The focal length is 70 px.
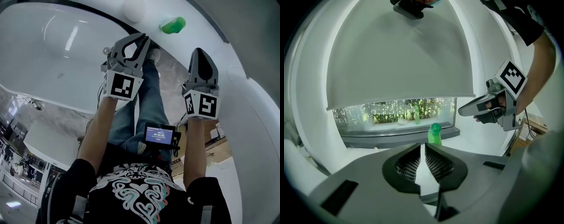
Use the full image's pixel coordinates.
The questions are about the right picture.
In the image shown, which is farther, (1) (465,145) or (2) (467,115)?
(1) (465,145)

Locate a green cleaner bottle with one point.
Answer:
(434, 134)

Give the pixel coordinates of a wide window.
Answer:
(393, 115)

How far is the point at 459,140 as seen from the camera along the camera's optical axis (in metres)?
0.435

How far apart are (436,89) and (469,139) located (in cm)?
42.9

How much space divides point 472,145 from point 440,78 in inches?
18.47

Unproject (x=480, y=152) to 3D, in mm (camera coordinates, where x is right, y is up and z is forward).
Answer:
(357, -257, 300)

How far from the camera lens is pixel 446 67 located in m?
0.246

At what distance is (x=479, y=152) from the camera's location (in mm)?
307

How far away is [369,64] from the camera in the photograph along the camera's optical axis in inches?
7.15

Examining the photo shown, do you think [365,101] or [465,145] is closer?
[365,101]

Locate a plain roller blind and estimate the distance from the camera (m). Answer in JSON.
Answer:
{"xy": [398, 57], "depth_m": 0.201}

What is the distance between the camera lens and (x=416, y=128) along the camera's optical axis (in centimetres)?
50.8

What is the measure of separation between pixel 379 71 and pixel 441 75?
243 mm

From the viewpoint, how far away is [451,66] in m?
0.248

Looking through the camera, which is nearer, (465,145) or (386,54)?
(386,54)

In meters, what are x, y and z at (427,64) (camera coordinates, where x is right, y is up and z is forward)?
(0.013, 0.189, 0.229)

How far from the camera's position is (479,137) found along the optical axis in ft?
1.122

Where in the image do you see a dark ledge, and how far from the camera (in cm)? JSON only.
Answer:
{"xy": [393, 139], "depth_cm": 39.5}

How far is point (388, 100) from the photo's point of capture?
23.4cm

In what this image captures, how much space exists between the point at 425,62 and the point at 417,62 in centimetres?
3.3
